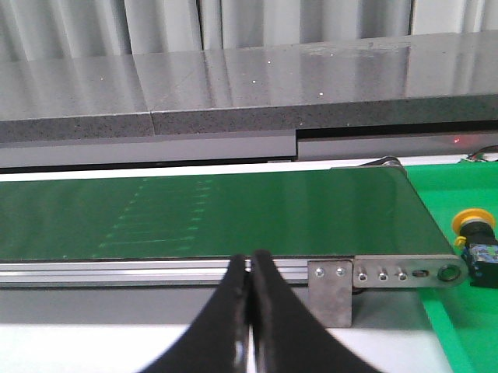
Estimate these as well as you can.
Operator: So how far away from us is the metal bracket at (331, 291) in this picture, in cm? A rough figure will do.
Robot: Roughly 30 cm
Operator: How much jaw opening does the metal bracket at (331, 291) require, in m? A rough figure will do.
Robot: Roughly 0.03 m
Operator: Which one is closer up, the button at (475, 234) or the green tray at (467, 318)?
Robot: The green tray
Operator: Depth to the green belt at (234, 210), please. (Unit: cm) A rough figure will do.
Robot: Roughly 36 cm
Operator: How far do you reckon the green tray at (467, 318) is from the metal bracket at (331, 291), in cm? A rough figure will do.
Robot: Roughly 12 cm
